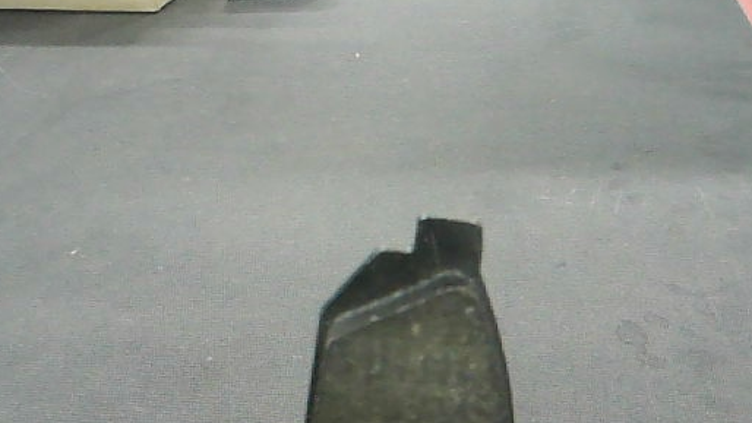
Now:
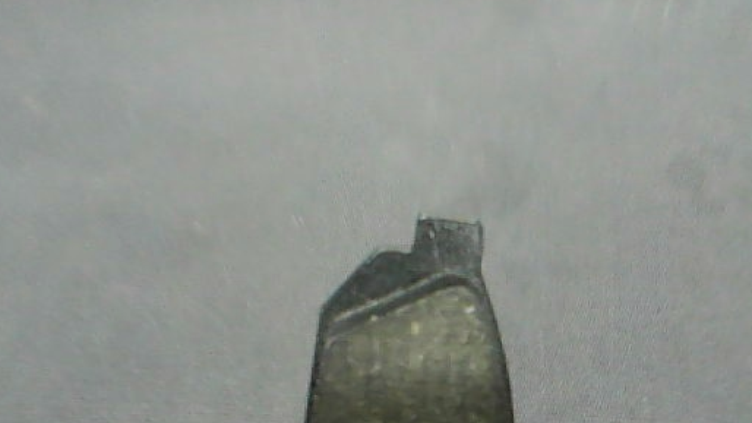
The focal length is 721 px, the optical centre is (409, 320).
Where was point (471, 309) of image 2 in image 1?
moved
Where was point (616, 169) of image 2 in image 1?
[573, 326]
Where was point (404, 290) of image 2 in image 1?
moved
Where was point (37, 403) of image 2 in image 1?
out of view
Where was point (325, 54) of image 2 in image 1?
[331, 226]
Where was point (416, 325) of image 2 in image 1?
moved
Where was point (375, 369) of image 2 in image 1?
moved
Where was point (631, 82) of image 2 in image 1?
[586, 259]
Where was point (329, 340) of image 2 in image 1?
moved
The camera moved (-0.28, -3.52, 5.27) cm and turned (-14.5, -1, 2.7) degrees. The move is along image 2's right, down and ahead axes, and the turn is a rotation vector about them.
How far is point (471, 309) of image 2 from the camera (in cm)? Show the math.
Same point in image 1: it moved, so can't triangulate
Depth ≈ 12.1 cm
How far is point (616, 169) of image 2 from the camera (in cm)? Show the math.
Same point in image 1: (573, 326)
Lens distortion: small
With the camera's turn undone = (573, 326) rotated by (14.5, 1, -2.7) degrees = (588, 131)
Shift in y = 131 − 169 = -38 px
Pixels from centre = 131 − 320 = -189 px
Depth = (focal length × move down − pixels from centre × move ahead) / shift = (721 × (-3.52) − (-189) × 5.27) / (-38) = (-2537.92 − (-996.03)) / (-38) = -1541.89 / (-38) = 40.6 cm
